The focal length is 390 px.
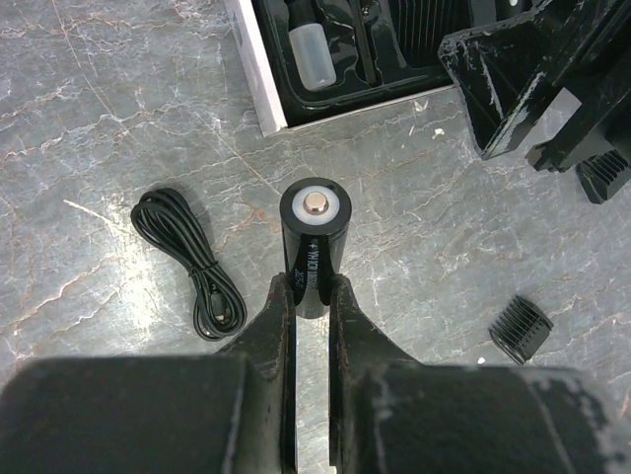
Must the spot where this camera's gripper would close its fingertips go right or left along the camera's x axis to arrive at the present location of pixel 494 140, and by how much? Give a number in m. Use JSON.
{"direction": "right", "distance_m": 0.087}

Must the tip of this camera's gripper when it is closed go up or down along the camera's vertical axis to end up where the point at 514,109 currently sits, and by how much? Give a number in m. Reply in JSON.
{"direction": "up", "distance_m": 0.078}

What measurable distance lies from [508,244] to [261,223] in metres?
0.21

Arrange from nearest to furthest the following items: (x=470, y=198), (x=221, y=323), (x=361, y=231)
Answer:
(x=221, y=323)
(x=361, y=231)
(x=470, y=198)

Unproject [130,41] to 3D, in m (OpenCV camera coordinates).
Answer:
(-0.112, -0.115, 0.224)

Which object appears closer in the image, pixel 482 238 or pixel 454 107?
pixel 454 107

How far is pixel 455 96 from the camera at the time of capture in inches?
11.36

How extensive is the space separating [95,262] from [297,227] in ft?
0.64

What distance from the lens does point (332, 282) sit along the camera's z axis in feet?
0.43

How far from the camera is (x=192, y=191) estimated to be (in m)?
0.25

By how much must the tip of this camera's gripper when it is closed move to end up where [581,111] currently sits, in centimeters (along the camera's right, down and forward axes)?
(10.9, -7.1, 0.9)

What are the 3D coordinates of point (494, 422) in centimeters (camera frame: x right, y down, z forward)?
(1.4, 1.5, 3.2)

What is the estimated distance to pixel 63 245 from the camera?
233 millimetres

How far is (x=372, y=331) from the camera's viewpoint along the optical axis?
0.321 ft

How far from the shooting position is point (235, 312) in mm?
259

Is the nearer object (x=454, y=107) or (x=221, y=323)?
(x=221, y=323)

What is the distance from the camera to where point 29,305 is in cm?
23.4

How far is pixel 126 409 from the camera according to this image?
0.107 ft

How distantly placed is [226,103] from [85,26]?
0.09 m

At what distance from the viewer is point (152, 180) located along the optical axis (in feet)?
0.79

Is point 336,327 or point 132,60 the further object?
point 132,60

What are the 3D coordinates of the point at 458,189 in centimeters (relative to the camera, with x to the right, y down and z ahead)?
(10.8, -3.9, 30.4)

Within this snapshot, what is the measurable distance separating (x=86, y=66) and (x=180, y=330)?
17.1cm

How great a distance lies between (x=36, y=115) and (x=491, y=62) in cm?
24.8

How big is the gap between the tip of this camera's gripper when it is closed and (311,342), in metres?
0.15

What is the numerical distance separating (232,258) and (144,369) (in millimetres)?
233

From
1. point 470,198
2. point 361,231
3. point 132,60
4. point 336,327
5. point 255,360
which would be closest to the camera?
point 255,360
